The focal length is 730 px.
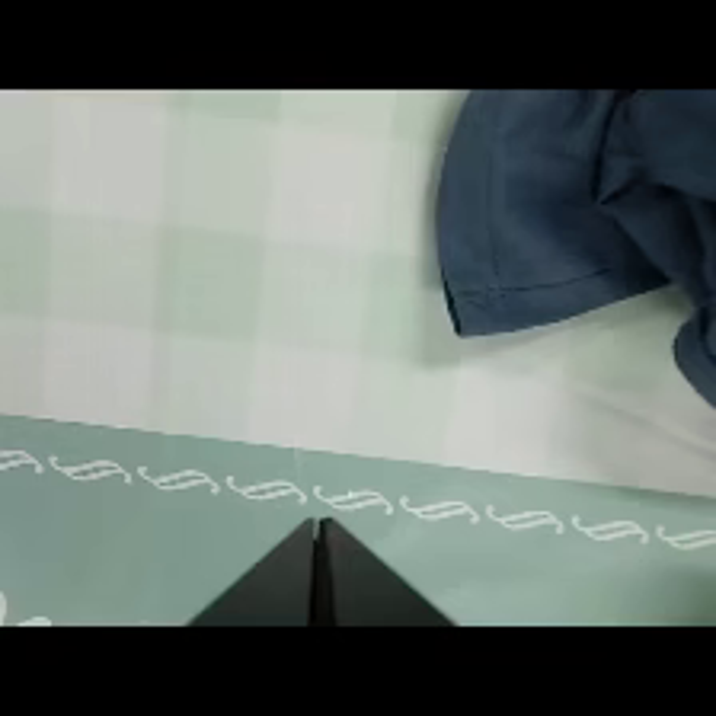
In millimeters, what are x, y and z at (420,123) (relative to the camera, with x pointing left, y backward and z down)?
(-41, -275, -103)

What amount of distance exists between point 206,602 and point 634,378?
201mm

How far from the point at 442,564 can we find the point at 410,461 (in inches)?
1.87

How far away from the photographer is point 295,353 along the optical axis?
292 millimetres

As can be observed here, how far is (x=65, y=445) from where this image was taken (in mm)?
300

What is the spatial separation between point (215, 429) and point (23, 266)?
0.322ft

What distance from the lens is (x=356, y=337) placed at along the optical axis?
292 millimetres

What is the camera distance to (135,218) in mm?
282

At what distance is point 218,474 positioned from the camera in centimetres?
30.2

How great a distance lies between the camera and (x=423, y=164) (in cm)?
27.8

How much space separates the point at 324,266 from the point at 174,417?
0.09m

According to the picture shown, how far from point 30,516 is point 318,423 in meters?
0.13

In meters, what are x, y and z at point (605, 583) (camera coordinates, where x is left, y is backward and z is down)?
(-0.125, -0.311, 0.079)

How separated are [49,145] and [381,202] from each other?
0.418ft

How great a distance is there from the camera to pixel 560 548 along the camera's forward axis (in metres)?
0.31

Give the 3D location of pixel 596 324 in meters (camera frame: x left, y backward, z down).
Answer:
(-0.114, -0.293, -0.029)

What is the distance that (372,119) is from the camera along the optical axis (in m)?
0.28

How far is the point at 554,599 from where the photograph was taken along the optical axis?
0.31 metres
